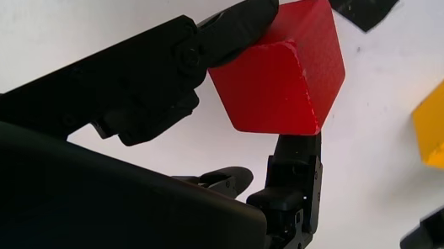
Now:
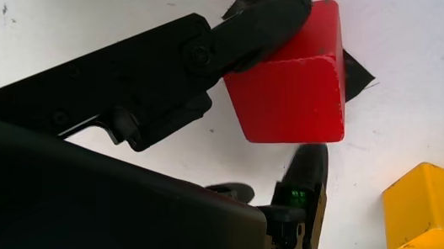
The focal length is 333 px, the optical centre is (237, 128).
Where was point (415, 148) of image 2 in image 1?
[440, 64]
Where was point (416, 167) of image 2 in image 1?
[442, 83]
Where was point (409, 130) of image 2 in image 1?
[433, 47]
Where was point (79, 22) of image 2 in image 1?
out of view
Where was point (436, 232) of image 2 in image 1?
out of view
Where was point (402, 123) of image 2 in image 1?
[426, 40]
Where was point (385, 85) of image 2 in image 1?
[409, 5]
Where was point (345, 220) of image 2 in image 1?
[378, 147]
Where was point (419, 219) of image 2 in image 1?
out of view
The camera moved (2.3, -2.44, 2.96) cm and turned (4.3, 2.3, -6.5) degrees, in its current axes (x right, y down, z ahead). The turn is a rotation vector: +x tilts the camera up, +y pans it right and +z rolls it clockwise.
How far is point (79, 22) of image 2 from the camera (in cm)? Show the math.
Match in image 1: out of view, so can't triangulate
Depth by eye ~ 19.8 cm
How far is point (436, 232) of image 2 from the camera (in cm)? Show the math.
Match in image 1: out of view, so can't triangulate
Depth by eye ~ 18.5 cm
